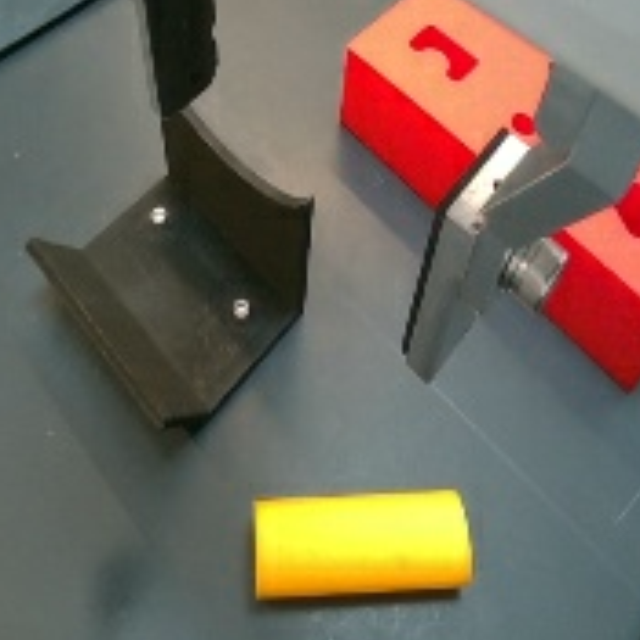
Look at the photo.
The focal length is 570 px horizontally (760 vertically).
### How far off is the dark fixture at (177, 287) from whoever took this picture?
Approx. 335 mm

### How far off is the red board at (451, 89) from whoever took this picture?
Approx. 366 mm

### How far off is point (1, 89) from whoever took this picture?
Approx. 404 mm

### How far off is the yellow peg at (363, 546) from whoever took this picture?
Approx. 265 mm

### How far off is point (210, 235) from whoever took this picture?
Approx. 353 mm

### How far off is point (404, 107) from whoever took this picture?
Approx. 367 mm

